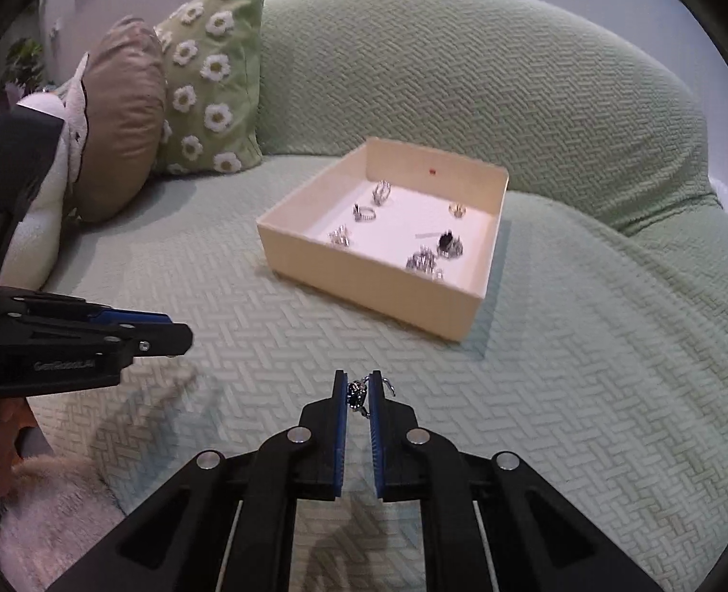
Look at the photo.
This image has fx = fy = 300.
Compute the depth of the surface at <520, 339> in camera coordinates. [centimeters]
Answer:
20.1
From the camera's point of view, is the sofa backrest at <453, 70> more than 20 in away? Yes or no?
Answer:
No
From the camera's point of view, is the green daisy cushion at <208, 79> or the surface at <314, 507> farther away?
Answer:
green daisy cushion at <208, 79>
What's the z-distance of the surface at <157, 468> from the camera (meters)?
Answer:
0.133
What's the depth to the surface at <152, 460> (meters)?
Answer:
0.136
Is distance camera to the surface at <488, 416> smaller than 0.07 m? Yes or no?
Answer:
No
